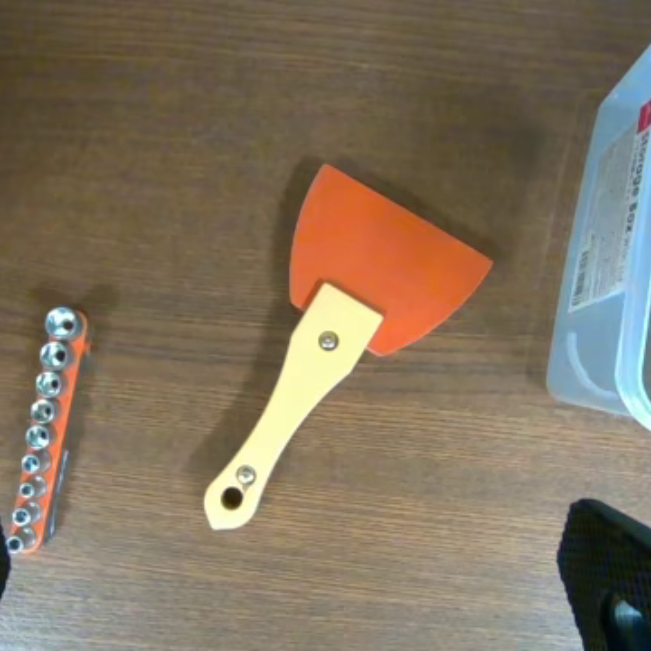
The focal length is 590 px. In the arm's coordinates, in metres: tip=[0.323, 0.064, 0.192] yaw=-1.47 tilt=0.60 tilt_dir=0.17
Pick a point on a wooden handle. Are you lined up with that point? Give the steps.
Wooden handle: at (335, 328)
Spot straight below the gripper: (304, 450)
Error right in the picture ≈ 0.015 m
Error up in the picture ≈ 0.060 m
Picture right, in the arm's axes = (cos(yaw), sin(yaw)) = (cos(-1.47), sin(-1.47)) = (0.101, -0.995)
Picture up, in the arm's axes = (-sin(yaw), cos(yaw)) = (0.995, 0.101)
Move = error right × picture right + error up × picture up = 0.015 × (0.101, -0.995) + 0.060 × (0.995, 0.101) = (0.061, -0.009) m
New position = tip + move = (0.323, 0.064) + (0.061, -0.009) = (0.384, 0.055) m
Length of the move = √(0.061² + (-0.009)²) = 0.062 m
Lined up (within 0.02 m)? 0.062 ≥ 0.02, so no
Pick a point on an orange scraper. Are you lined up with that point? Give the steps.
Orange scraper: at (384, 273)
Spot straight below the gripper: (304, 450)
Error right in the picture ≈ 0.040 m
Error up in the picture ≈ 0.086 m
Picture right, in the arm's axes = (cos(yaw), sin(yaw)) = (cos(-1.47), sin(-1.47)) = (0.101, -0.995)
Picture up, in the arm's axes = (-sin(yaw), cos(yaw)) = (0.995, 0.101)
Move = error right × picture right + error up × picture up = 0.040 × (0.101, -0.995) + 0.086 × (0.995, 0.101) = (0.090, -0.031) m
New position = tip + move = (0.323, 0.064) + (0.090, -0.031) = (0.413, 0.033) m
Length of the move = √(0.090² + (-0.031)²) = 0.095 m
Lined up (within 0.02 m)? 0.095 ≥ 0.02, so no
